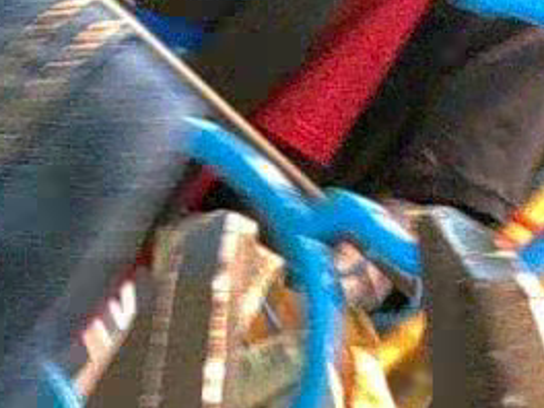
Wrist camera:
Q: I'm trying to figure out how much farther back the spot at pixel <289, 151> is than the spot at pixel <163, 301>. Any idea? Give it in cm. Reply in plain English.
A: Around 62 centimeters deeper.
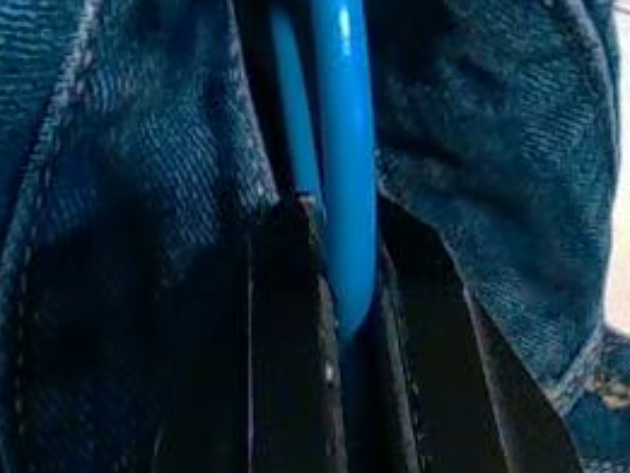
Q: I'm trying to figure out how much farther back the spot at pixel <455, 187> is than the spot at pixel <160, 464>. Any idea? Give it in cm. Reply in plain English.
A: Around 6 centimeters deeper.
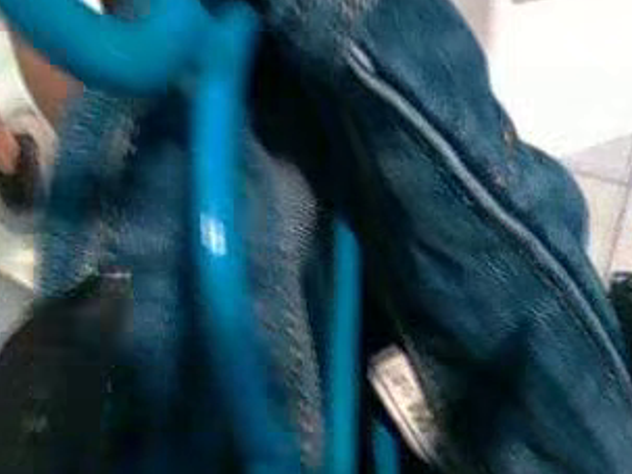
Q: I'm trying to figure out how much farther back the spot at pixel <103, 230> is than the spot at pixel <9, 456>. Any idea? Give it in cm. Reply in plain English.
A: Around 3 centimeters deeper.
